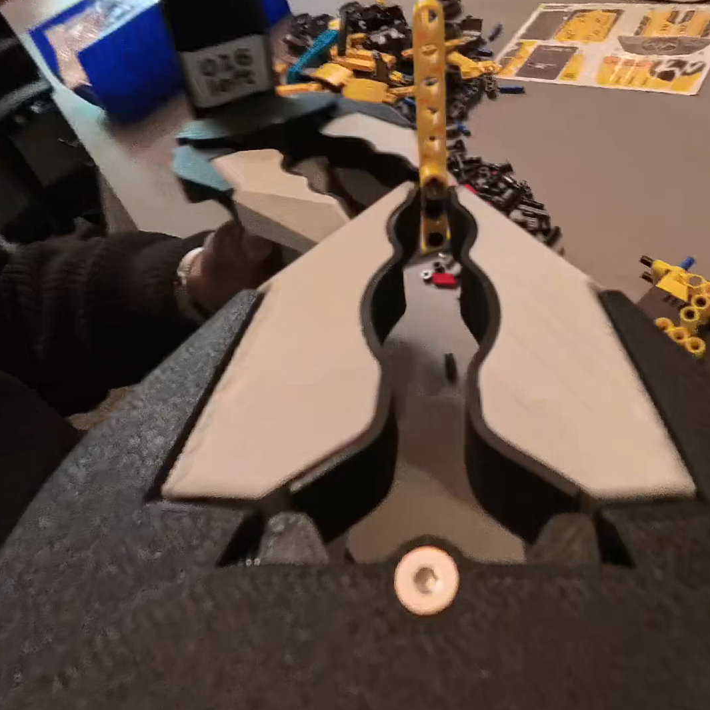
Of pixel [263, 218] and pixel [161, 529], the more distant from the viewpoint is pixel [263, 218].
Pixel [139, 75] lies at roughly 64 cm from the camera.
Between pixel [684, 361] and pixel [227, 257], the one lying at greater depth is pixel [227, 257].
